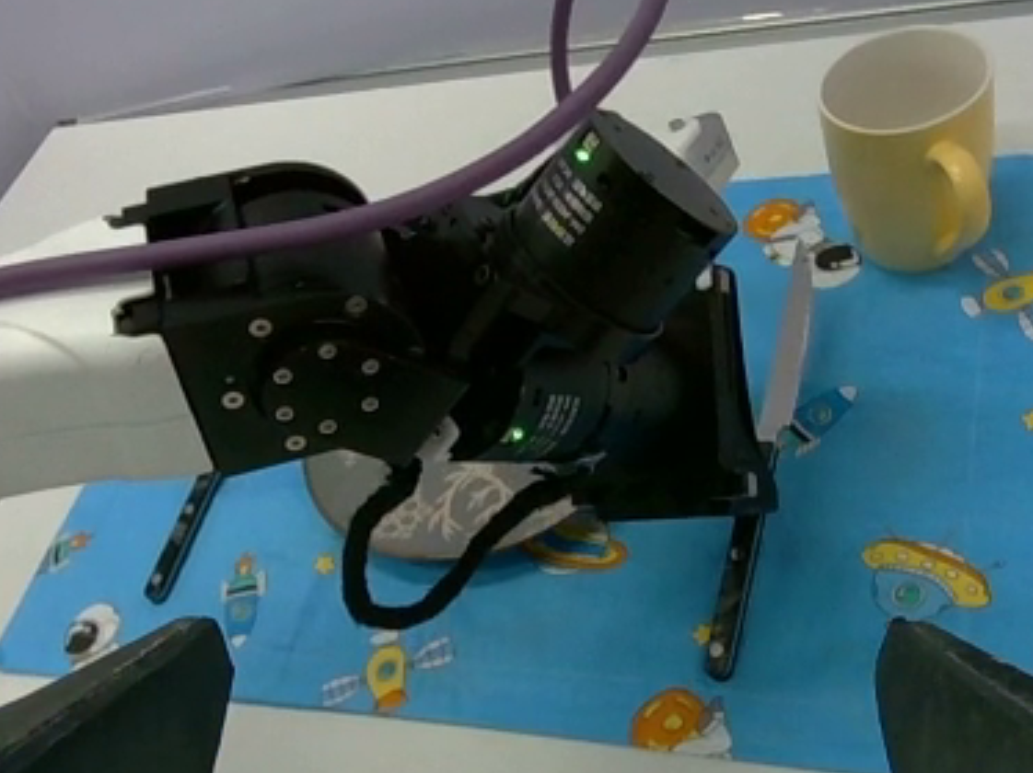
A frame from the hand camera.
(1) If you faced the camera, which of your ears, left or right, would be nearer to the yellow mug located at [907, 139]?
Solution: left
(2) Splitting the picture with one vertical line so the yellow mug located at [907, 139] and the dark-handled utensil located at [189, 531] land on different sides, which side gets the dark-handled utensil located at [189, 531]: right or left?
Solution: left
